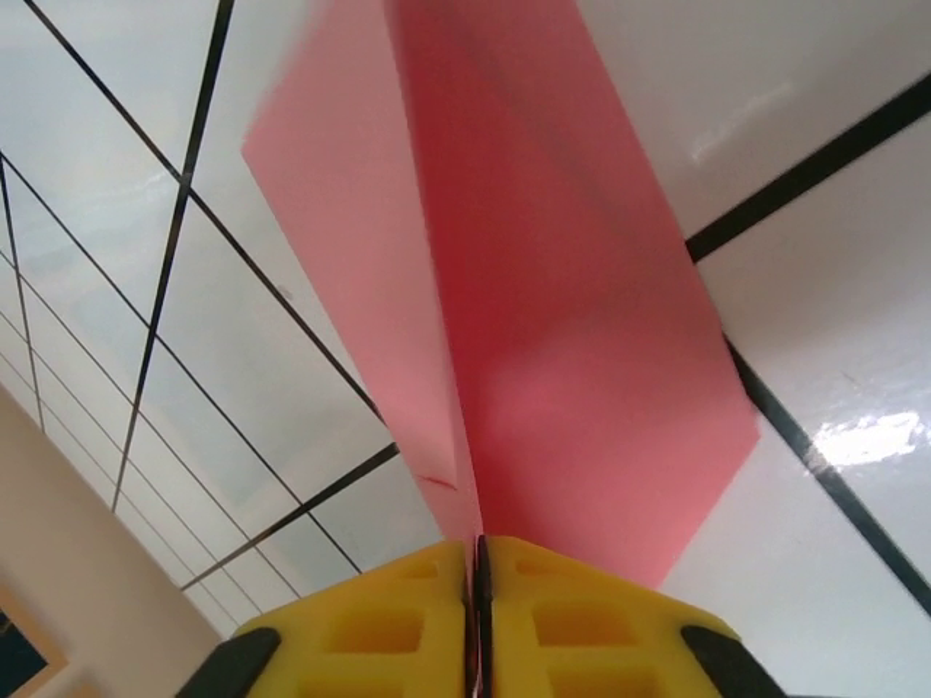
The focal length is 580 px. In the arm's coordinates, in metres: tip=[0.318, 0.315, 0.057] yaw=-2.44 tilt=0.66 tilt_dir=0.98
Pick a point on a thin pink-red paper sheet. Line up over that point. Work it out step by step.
Thin pink-red paper sheet: at (444, 153)
Going straight down, the gripper lands at: (591, 427)
Gap right in the image ≈ -0.036 m
Gap up in the image ≈ 0.050 m
Image right, in the arm's axes = (cos(yaw), sin(yaw)) = (cos(-2.44), sin(-2.44)) = (-0.764, -0.645)
Image up, in the arm's axes = (-sin(yaw), cos(yaw)) = (0.645, -0.764)
Move = gap right × image right + gap up × image up = -0.036 × (-0.764, -0.645) + 0.050 × (0.645, -0.764) = (0.060, -0.015) m
Target = tip + move = (0.318, 0.315) + (0.060, -0.015) = (0.378, 0.300) m
Distance to move = √(0.060² + (-0.015)²) = 0.062 m
Already lined up (within 0.02 m)? 0.062 ≥ 0.02, so no
